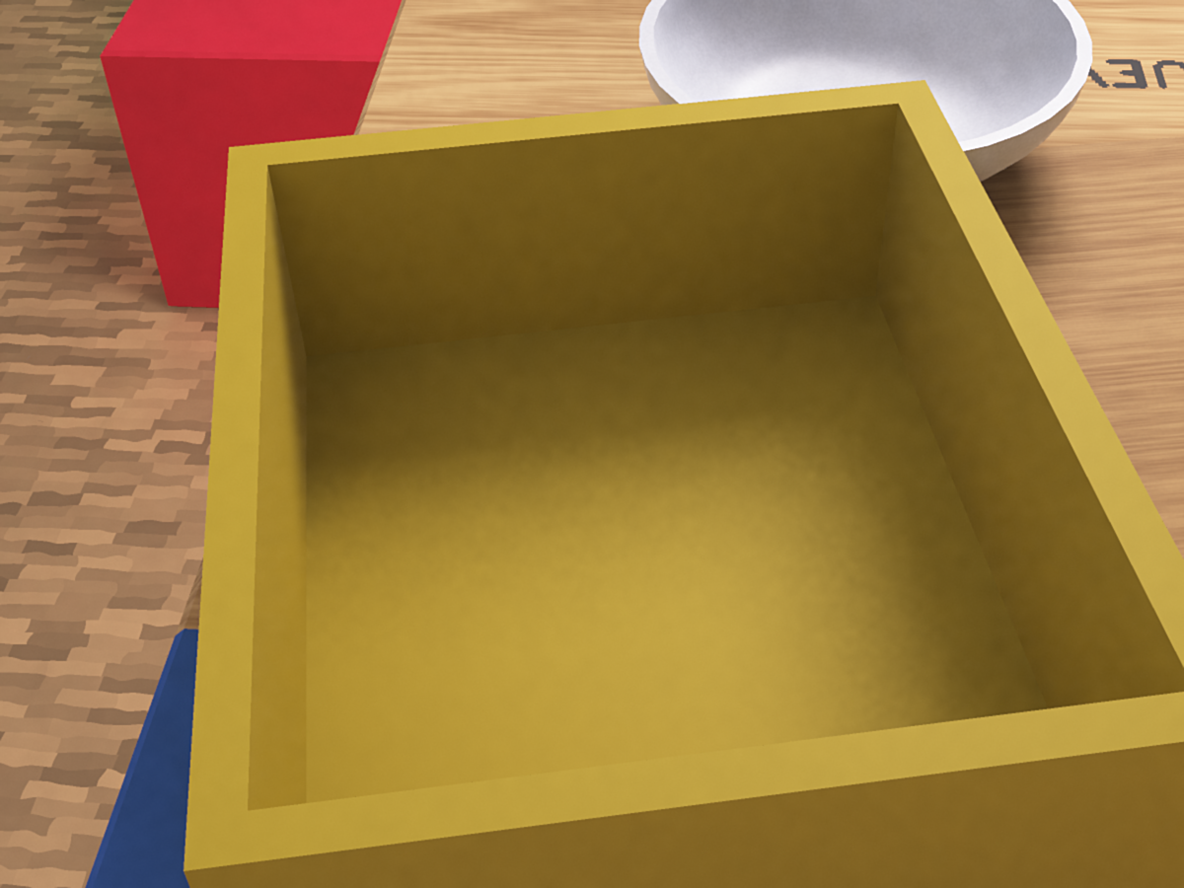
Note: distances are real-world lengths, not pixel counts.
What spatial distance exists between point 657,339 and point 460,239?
4.3 cm

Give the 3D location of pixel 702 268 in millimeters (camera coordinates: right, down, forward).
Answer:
(21, -33, 302)

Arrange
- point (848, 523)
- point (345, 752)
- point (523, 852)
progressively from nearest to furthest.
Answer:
point (523, 852) → point (345, 752) → point (848, 523)

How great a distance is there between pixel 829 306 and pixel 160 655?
1112 millimetres

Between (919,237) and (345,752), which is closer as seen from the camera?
(345,752)

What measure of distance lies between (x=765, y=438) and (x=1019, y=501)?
0.055 meters

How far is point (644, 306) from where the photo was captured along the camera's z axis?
30.6cm

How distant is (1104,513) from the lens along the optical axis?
0.209m

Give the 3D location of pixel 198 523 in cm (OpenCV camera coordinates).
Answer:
(-35.4, 7.2, 143.4)

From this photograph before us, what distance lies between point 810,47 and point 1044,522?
0.178 metres

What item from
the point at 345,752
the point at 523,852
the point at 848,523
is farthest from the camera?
the point at 848,523

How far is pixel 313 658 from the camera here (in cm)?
25.1

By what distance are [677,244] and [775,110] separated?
0.031 meters

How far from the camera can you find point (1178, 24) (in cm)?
39.1

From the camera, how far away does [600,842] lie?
18.1cm

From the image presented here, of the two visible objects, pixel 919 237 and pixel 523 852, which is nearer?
pixel 523 852

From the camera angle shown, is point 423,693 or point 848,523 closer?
point 423,693

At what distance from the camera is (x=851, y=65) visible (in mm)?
373

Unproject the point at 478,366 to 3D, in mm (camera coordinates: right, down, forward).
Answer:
(-22, -15, 300)

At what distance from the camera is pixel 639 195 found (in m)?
0.289

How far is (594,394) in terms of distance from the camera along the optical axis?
29.4cm

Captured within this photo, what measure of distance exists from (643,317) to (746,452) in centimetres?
4.1

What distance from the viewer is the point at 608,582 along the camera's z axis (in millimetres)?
260
